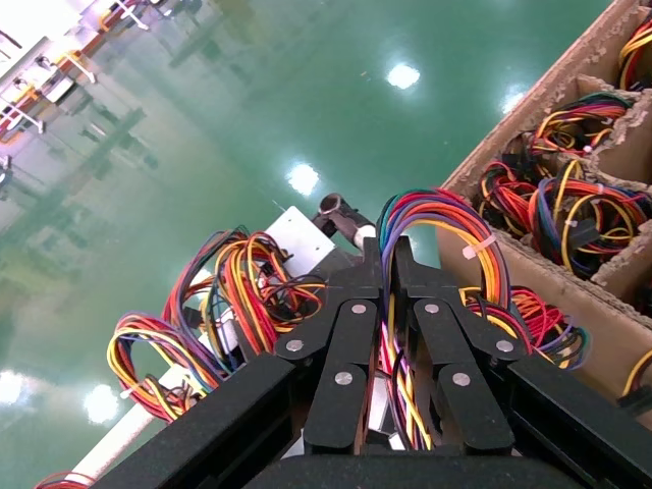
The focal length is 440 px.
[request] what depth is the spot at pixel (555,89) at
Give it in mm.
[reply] 423
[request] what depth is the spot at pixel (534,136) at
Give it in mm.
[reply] 398
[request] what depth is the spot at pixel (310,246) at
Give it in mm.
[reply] 399
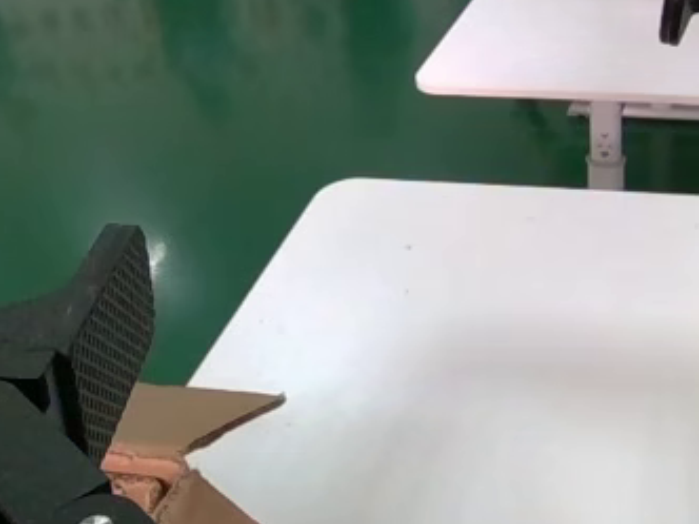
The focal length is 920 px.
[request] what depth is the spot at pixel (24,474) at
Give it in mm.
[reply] 98
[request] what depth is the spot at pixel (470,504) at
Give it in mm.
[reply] 751
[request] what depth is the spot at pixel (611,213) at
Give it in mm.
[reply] 1031
